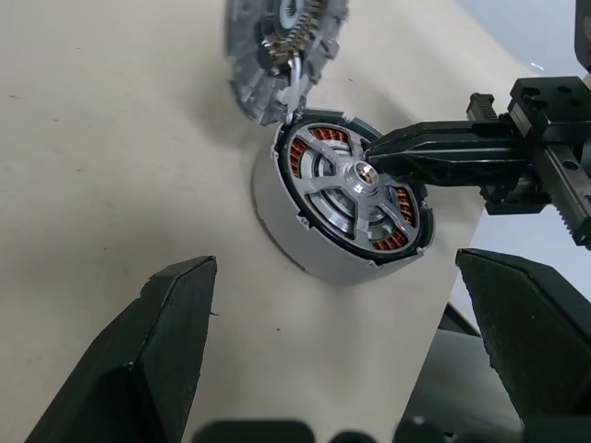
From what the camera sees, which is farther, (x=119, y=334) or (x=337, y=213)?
(x=337, y=213)

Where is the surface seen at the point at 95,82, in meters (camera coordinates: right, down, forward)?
(-0.085, -0.060, 0.153)

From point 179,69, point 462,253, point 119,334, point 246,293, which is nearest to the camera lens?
point 119,334

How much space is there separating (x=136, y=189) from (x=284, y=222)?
0.200ft

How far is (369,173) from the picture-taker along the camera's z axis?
0.577ft

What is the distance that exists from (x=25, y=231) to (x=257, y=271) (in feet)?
0.268

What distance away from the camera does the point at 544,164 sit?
6.14 inches

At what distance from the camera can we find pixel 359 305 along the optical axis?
173 mm

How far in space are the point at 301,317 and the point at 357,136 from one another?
0.099 meters

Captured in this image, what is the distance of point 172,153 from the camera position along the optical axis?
0.514ft

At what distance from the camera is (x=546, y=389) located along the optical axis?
67 mm

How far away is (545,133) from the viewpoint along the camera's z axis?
0.506 feet

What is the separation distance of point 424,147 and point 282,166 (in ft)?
0.227

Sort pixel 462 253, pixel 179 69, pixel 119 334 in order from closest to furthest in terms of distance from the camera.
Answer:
pixel 119 334 → pixel 462 253 → pixel 179 69

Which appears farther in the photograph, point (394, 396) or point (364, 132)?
point (364, 132)

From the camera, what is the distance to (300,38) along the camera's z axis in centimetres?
13.9

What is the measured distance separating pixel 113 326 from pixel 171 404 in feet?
0.060

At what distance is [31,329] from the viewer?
0.343 ft

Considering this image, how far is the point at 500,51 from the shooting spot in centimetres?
52.0

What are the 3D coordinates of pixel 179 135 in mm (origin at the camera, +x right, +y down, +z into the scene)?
(-52, -40, 163)

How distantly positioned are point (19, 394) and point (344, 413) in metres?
0.108

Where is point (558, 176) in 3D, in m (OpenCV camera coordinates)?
(0.108, -0.020, 0.148)
